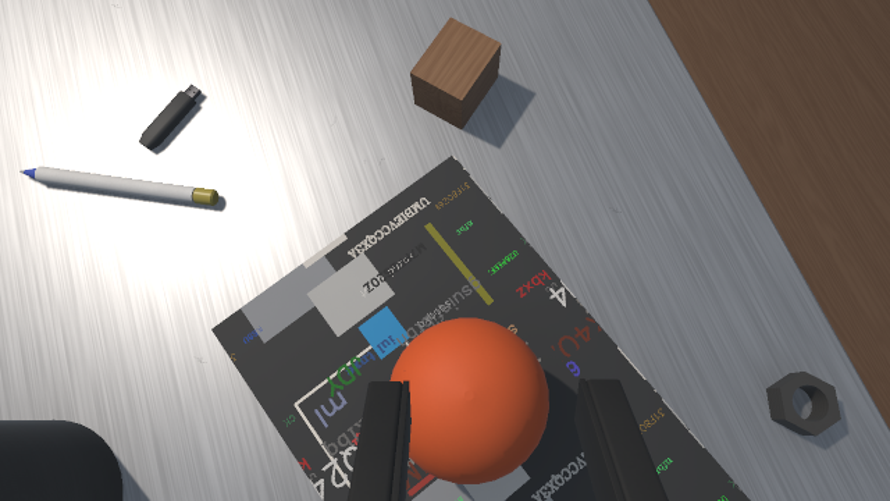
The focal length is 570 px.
Sideways adjustment for the plug? Looks like 17.1 centimetres left.
Sideways adjustment for the pen? Looks like 19.0 centimetres left.
Sideways adjustment for the book? Looks like 2.6 centimetres left.
